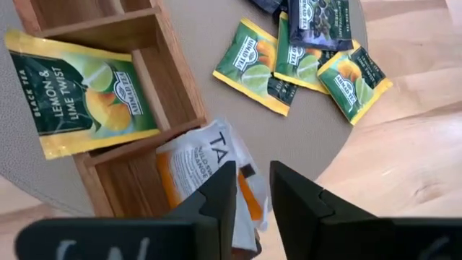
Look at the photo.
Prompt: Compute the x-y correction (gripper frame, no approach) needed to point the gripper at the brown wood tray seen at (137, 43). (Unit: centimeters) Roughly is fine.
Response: Left by 8 cm and up by 6 cm.

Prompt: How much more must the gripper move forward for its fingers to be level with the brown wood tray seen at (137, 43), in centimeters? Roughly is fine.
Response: 8 cm.

